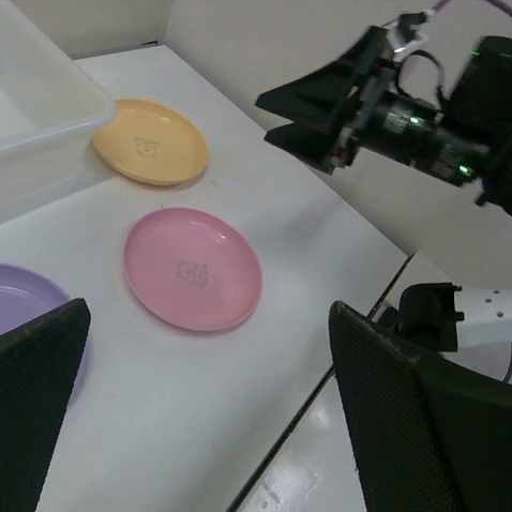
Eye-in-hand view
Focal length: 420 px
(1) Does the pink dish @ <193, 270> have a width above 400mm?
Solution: no
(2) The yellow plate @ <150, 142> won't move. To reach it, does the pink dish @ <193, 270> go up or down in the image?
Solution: up
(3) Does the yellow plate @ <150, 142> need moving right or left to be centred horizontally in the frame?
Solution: right
